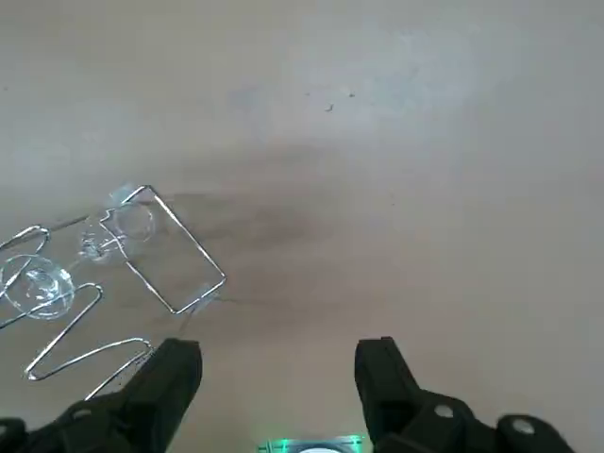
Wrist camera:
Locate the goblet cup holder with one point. (x=188, y=238)
